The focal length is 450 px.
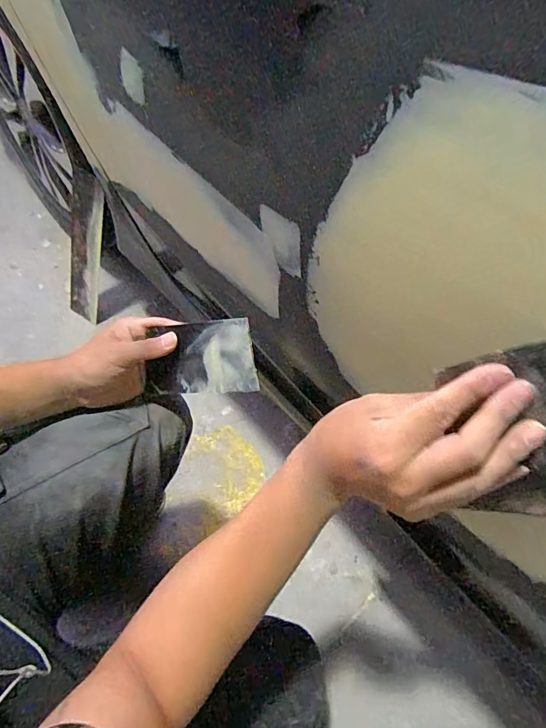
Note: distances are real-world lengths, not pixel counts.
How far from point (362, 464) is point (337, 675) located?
648 millimetres

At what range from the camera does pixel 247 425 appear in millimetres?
946

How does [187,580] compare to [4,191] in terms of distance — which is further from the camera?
[4,191]

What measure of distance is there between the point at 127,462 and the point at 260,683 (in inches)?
12.41

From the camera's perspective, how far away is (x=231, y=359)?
1.428ft

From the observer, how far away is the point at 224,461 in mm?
900

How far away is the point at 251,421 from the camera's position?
951 mm

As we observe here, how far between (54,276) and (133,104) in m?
0.735

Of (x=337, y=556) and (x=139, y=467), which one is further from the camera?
(x=337, y=556)

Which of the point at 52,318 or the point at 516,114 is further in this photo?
the point at 52,318

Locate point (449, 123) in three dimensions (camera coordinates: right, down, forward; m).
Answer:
(0.102, -0.140, 0.266)

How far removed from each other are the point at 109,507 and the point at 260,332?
11.34 inches

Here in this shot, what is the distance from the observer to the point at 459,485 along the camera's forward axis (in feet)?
0.912

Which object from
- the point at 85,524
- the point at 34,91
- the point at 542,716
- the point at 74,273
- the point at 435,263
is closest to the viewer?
the point at 435,263

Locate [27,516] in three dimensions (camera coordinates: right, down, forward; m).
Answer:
(-0.251, 0.156, 0.441)

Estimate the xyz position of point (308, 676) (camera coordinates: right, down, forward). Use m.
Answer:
(0.042, 0.379, 0.535)

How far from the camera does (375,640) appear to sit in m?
0.773

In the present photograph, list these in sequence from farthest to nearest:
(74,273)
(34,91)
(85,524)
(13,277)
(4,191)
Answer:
(4,191), (13,277), (74,273), (34,91), (85,524)

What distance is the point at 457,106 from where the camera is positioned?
0.258 metres

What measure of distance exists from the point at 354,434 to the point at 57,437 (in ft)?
1.049

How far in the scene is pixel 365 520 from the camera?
2.706 ft

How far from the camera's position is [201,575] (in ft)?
1.148

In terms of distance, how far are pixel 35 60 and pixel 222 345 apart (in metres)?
0.654
